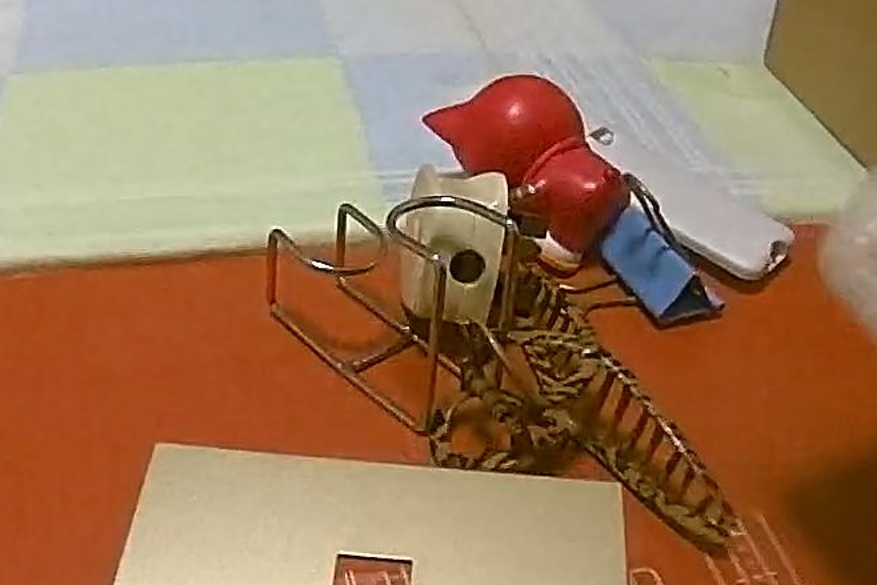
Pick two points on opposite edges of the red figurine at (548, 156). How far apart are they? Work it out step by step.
Real size ≈ 6.2 cm
Edges: (472, 97), (619, 212)
Size in pixels = √((619 - 472)² + (212 - 97)²) = 187 px
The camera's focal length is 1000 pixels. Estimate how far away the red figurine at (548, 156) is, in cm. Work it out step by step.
Depth = focal length · real size / size in pixels = 1000 · 6.2 / 187 = 33.2 cm
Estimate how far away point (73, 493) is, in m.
0.24
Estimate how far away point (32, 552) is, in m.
0.23
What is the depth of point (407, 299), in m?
0.28
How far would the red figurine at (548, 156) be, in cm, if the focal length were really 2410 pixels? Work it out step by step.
Depth = focal length · real size / size in pixels = 2410 · 6.2 / 187 = 79.9 cm
